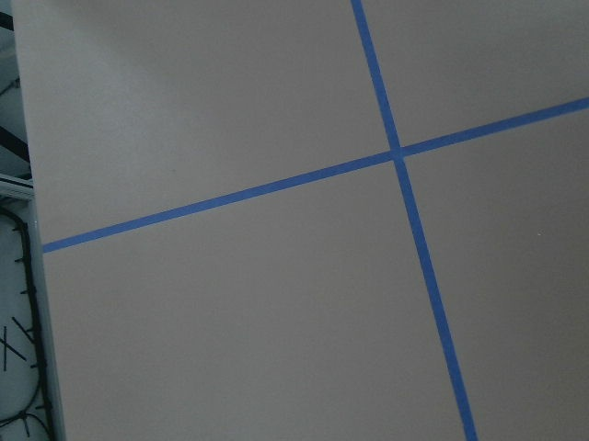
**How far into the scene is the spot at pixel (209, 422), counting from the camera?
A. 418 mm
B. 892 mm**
A

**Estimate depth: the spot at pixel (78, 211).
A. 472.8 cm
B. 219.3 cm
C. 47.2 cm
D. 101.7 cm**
C

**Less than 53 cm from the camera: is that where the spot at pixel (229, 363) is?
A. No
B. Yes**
B

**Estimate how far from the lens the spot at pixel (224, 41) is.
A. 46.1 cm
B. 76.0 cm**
A

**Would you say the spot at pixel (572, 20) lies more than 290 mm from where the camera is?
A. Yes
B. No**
A

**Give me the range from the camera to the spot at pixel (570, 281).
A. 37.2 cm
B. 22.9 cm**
A

